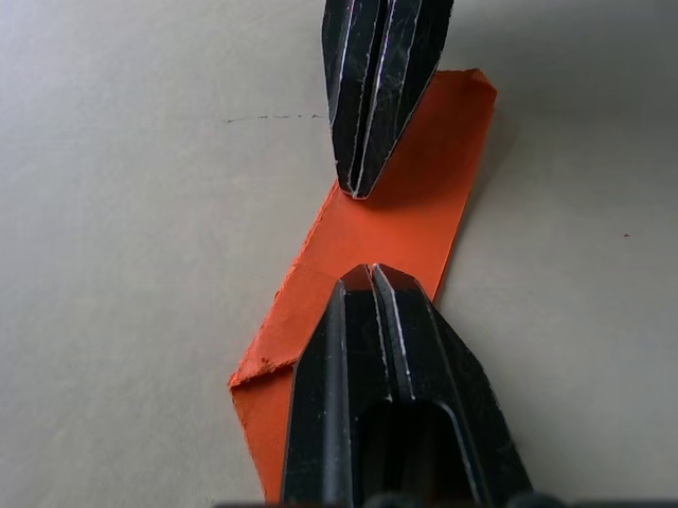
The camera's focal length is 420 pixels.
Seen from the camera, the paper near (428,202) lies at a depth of 11.4 cm.
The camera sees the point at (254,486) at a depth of 8.3 cm.
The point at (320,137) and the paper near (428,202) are 4.0 cm apart.
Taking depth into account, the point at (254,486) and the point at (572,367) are 7.3 cm apart.
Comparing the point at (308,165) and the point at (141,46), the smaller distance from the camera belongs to the point at (308,165).
